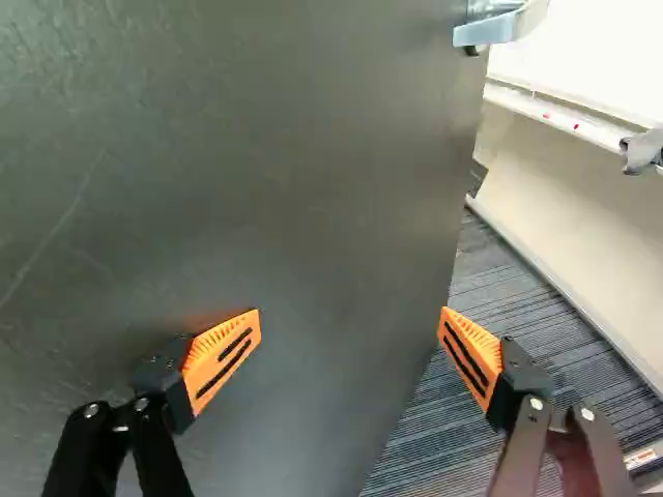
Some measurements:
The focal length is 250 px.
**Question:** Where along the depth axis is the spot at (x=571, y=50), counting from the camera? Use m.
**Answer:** 0.639 m

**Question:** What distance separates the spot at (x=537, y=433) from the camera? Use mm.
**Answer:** 91 mm

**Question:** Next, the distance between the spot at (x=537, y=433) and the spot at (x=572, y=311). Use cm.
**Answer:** 125.4 cm

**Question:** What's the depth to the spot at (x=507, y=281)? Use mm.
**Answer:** 1130 mm

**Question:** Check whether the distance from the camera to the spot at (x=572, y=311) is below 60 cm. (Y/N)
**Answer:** N

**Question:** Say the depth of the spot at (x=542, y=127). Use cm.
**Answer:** 98.2 cm

